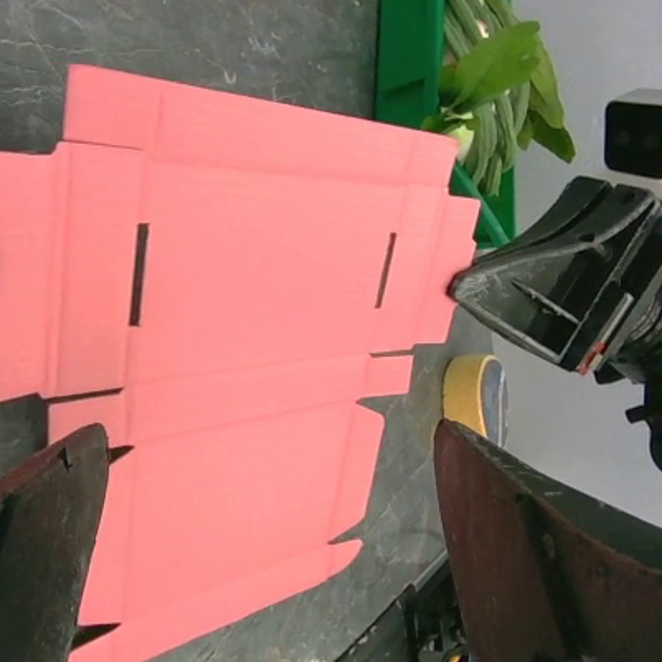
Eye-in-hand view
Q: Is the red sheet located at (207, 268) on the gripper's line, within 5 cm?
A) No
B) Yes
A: B
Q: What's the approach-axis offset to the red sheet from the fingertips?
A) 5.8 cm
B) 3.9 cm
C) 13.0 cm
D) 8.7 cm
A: D
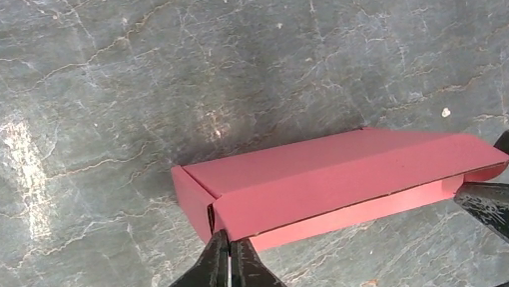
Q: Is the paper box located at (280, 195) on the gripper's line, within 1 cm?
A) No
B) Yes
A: A
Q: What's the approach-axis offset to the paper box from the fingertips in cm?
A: 1.4 cm
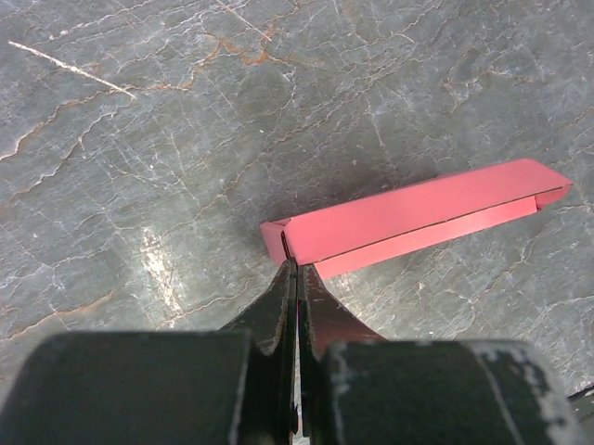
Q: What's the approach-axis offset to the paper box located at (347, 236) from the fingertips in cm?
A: 1.0 cm
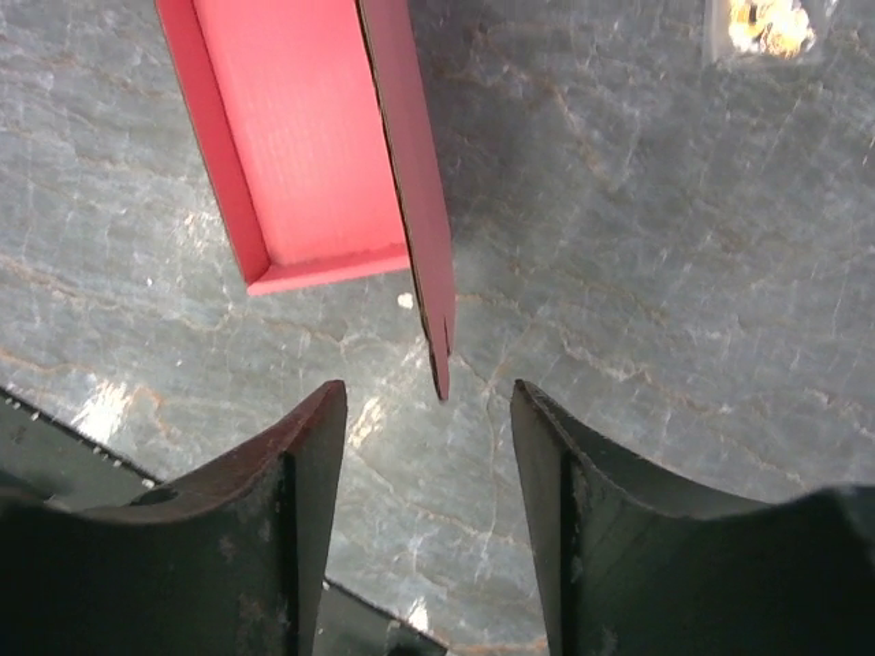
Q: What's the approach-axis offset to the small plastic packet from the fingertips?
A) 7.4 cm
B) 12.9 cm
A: B
